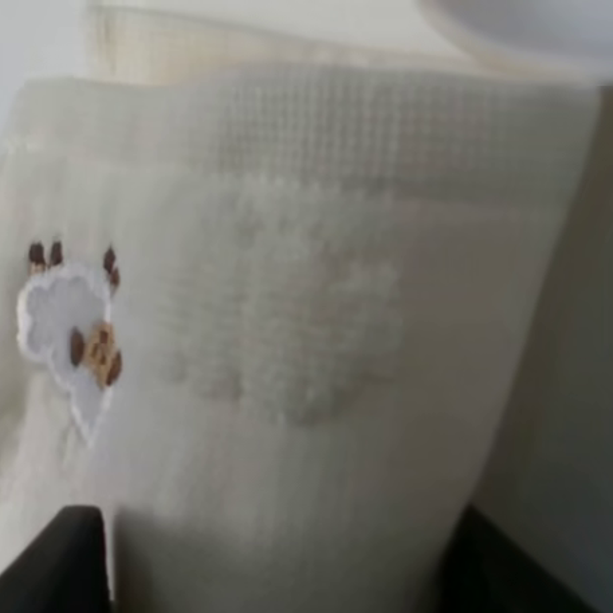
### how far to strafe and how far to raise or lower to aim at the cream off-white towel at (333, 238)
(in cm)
right: 0.8; up: 4.6

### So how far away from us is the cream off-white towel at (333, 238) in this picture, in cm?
9.7

